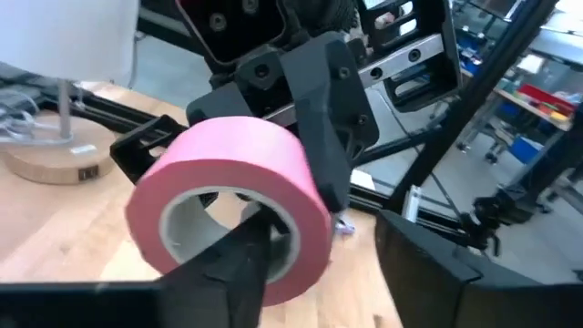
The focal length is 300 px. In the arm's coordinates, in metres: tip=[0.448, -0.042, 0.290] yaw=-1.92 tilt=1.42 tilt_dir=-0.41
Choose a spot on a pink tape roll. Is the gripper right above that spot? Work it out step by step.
Pink tape roll: pixel (235, 154)
Going straight down, the gripper lands at: (321, 218)
Gap right in the image: about -0.037 m
Gap up in the image: about -0.019 m, after correcting for the viewing angle (in raw pixels, the point is above the landing spot)
Image right, in the arm's axes = (cos(yaw), sin(yaw)) = (cos(-1.92), sin(-1.92)) = (-0.342, -0.940)
Image up, in the arm's axes = (-sin(yaw), cos(yaw)) = (0.940, -0.342)
Move = gap right * image right + gap up * image up = -0.037 * (-0.342, -0.940) + (-0.019) * (0.940, -0.342) = (-0.005, 0.041) m
New position = tip + move = (0.448, -0.042) + (-0.005, 0.041) = (0.443, -0.001) m
Distance to move = sqrt((-0.005)^2 + 0.041^2) = 0.041 m
Lined up (within 0.02 m)? 0.041 >= 0.02, so no
